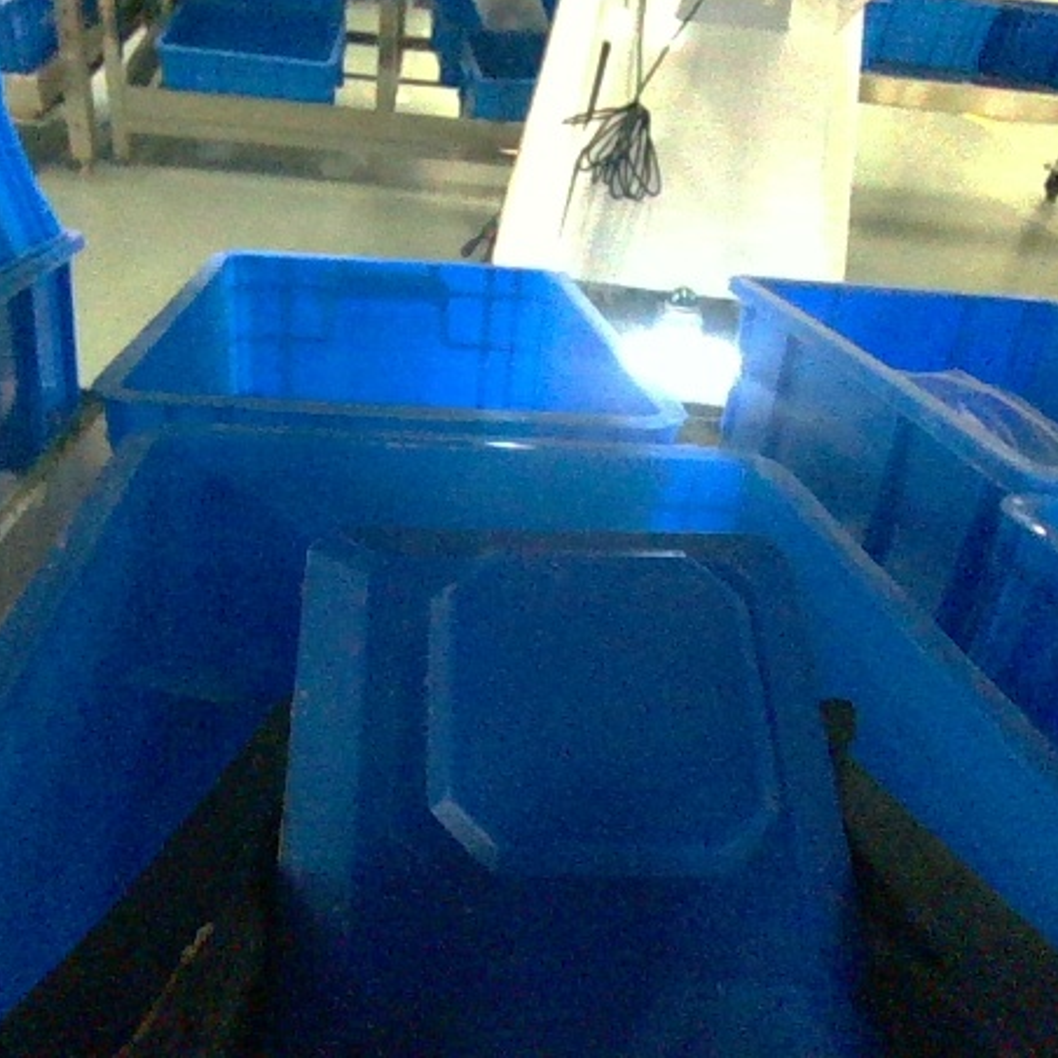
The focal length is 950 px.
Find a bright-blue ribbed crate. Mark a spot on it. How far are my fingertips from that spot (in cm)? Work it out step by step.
Where the fingertips would meet: pixel (546, 734), depth ≈ 10.0 cm
Bright-blue ribbed crate: pixel (375, 345), depth ≈ 90.1 cm
Ahead = object depth − fingertip depth = 90.1 − 10.0 = 80.1 cm
Right of the fingertips ≈ -9.2 cm
Down from the fingertips ≈ -18.9 cm
Distance = √(ahead² + right² + down²) = √(80.1² + (-9.2)² + (-18.9)²) = 82.8 cm
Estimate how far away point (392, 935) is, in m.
0.07
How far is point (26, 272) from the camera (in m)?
0.73
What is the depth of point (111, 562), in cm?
38.3
